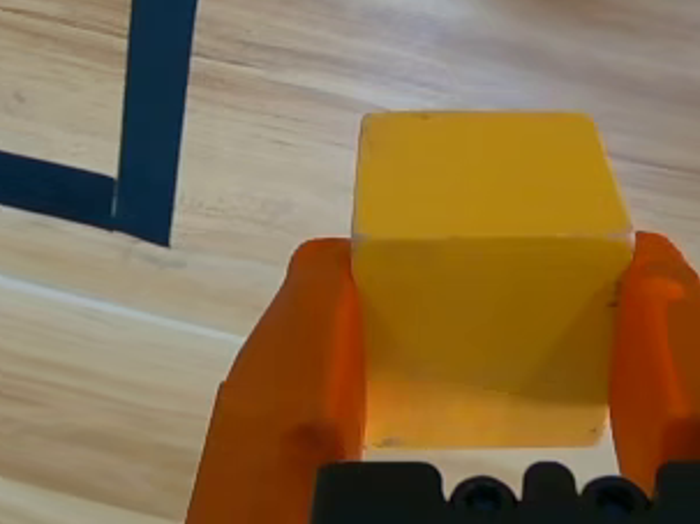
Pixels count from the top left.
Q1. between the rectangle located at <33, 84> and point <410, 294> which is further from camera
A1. rectangle located at <33, 84>

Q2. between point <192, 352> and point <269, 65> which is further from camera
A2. point <192, 352>

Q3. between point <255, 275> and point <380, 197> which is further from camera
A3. point <255, 275>

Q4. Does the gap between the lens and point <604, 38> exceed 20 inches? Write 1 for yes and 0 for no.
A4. 0

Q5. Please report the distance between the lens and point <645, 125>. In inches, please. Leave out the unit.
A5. 10.2

